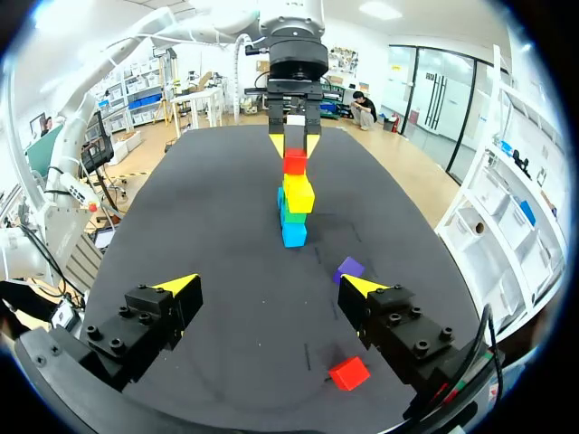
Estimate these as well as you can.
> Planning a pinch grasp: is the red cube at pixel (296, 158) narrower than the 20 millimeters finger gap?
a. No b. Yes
a
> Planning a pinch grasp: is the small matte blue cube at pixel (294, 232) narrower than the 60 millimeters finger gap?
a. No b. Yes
b
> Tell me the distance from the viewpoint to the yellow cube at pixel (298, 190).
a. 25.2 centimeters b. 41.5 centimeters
a
